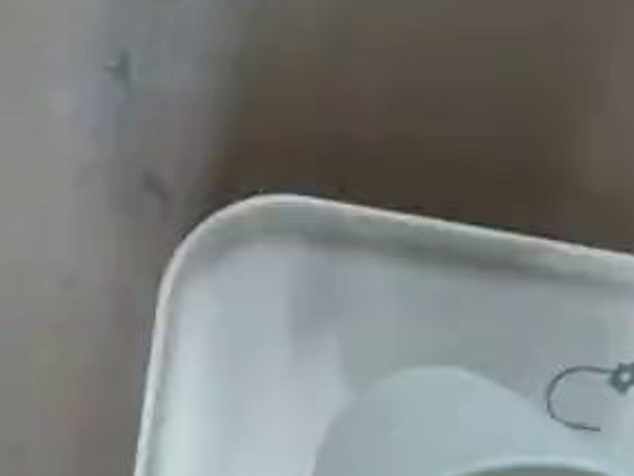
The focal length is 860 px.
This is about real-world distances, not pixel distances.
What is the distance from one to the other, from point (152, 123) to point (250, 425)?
93 millimetres

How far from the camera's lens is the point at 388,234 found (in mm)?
249

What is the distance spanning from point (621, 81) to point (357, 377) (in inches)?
4.57

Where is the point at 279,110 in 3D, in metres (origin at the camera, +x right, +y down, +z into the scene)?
(-0.010, -0.035, 0.244)

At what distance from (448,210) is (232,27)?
0.079 meters

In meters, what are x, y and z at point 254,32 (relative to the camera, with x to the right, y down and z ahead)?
(-0.017, -0.055, 0.239)

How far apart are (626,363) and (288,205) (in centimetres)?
11.7

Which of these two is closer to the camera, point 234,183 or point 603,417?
point 234,183

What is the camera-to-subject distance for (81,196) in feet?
0.802

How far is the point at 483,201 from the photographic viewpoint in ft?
0.829

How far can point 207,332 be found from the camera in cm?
25.2

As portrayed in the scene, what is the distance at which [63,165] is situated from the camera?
24.3 cm

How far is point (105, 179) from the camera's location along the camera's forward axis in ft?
0.801

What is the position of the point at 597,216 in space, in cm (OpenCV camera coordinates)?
(8.4, -0.6, 25.6)

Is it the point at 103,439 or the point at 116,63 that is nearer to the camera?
the point at 116,63

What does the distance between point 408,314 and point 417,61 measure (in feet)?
0.240

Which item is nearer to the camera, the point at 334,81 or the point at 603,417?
the point at 334,81

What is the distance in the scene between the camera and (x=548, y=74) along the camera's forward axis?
0.808 ft

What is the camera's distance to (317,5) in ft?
0.783

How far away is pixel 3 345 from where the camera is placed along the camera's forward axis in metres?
0.251
